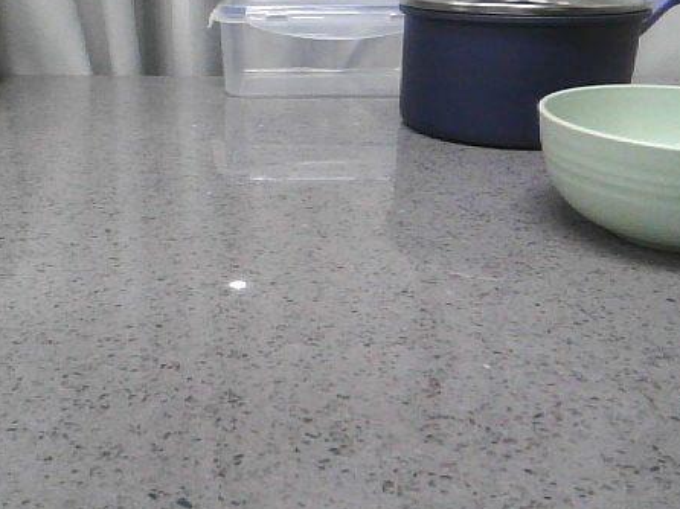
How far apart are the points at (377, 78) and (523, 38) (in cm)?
30.7
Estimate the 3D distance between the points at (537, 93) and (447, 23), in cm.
7.3
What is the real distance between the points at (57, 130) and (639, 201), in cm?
60.4
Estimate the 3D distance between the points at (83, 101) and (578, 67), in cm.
48.8
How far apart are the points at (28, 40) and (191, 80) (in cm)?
16.2
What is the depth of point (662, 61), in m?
0.78
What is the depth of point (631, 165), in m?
0.30
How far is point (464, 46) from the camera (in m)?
0.48
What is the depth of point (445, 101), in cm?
50.3
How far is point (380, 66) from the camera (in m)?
0.76
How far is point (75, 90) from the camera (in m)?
0.75
